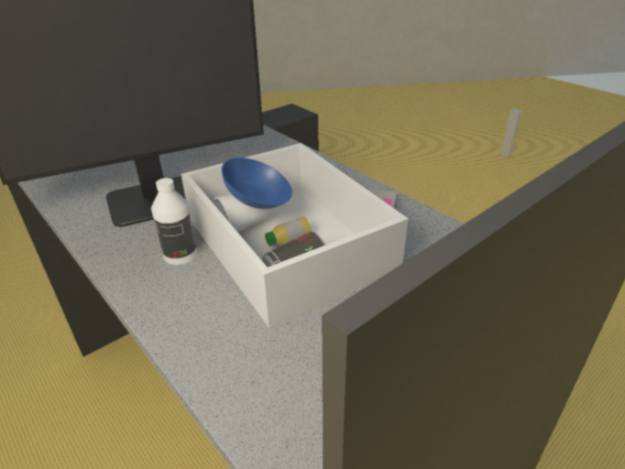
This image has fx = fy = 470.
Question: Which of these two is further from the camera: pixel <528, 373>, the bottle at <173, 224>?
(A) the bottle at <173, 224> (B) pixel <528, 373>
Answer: (A)

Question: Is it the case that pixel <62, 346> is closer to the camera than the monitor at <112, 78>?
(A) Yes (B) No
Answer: (B)

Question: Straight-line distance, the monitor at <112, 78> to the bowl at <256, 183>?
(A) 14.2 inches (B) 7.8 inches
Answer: (A)

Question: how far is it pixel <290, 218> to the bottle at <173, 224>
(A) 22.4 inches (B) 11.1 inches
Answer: (B)

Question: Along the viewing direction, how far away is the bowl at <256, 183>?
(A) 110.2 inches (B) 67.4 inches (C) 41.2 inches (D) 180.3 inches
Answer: (C)

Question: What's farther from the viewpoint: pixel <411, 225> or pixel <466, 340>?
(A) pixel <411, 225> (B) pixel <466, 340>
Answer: (A)

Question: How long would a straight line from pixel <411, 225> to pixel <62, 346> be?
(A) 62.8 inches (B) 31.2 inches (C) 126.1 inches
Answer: (A)

